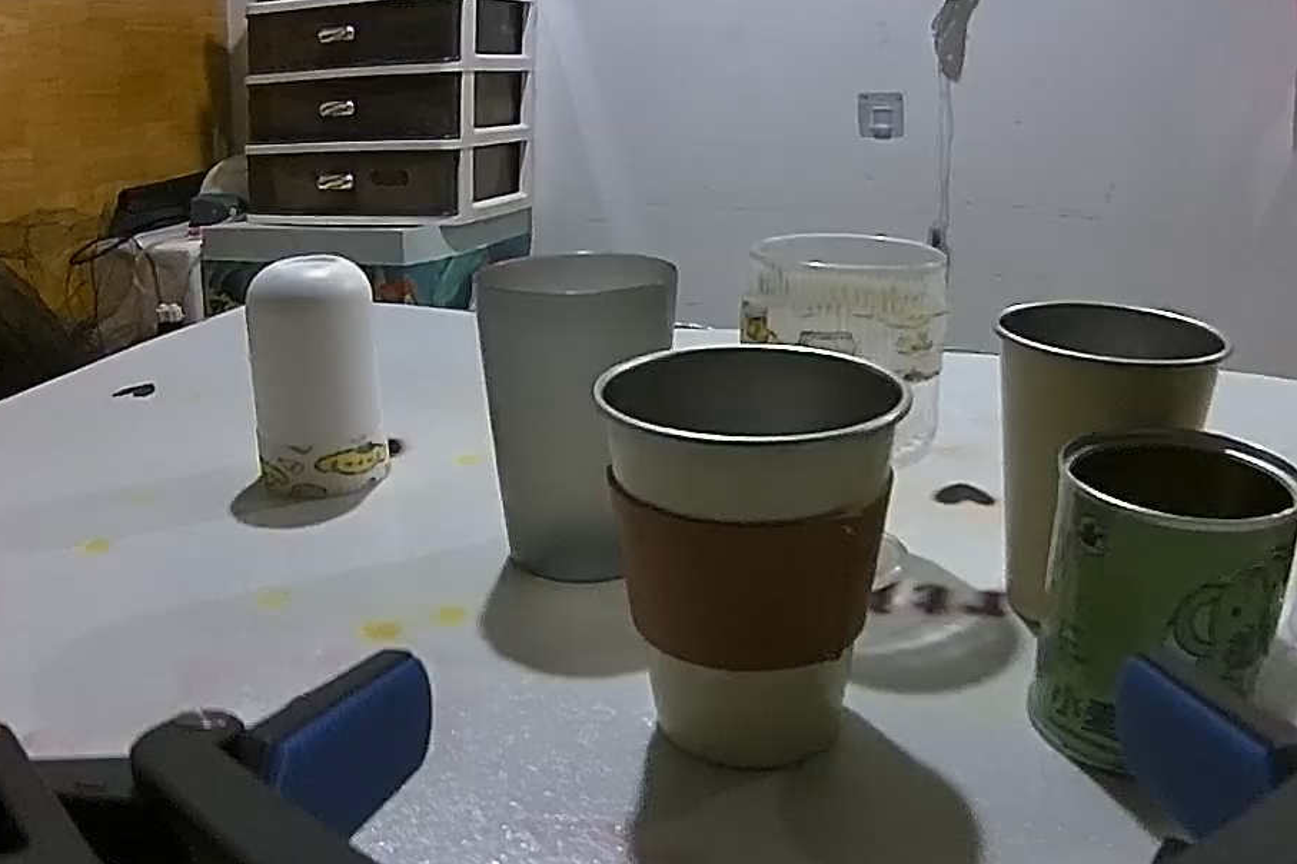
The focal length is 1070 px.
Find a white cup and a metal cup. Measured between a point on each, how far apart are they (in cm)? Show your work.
White cup: at (804, 458), depth: about 25.0 cm
Metal cup: at (1177, 528), depth: about 25.9 cm
Difference across the image: about 9.8 cm
Depth difference = 25.9 - 25.0 = 0.9 cm
Straight-line distance = sqrt(difference across the image^2 + depth difference^2) = sqrt(9.8^2 + 0.9^2) = 9.8 cm
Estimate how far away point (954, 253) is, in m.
1.307
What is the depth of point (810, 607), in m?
0.268
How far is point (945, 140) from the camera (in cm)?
127.3
